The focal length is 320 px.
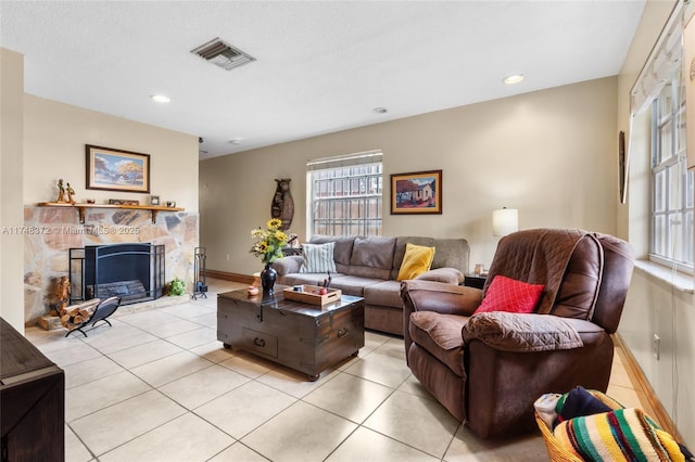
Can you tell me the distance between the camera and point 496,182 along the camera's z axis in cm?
355

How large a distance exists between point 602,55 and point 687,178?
1.45m

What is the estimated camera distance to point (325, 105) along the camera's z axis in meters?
3.76

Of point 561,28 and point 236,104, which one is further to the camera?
point 236,104

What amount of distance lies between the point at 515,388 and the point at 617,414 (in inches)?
15.8

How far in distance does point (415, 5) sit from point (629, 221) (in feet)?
7.61

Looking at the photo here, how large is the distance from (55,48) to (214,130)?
7.36 feet

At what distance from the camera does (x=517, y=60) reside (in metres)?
2.73

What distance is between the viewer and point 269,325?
2.38 m

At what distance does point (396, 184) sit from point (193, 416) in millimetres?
3314

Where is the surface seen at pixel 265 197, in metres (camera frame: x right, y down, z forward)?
(-1.45, -0.59, 5.68)

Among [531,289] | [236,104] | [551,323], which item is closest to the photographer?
[551,323]

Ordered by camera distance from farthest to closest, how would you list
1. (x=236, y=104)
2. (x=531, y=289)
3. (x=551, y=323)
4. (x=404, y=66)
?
(x=236, y=104), (x=404, y=66), (x=531, y=289), (x=551, y=323)

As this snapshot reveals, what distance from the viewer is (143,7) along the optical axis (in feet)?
6.79

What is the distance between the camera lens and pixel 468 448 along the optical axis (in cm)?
155

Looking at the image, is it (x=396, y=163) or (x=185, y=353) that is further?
(x=396, y=163)

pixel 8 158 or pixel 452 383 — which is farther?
pixel 8 158

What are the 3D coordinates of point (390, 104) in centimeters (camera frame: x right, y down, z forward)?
(50, -147, 372)

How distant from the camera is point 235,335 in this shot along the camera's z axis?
2.62 m

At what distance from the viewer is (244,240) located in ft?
19.6

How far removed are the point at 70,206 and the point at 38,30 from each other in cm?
199

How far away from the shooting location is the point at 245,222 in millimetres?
5973

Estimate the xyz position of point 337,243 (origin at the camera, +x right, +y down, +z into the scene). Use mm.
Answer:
(-138, 167, 4293)
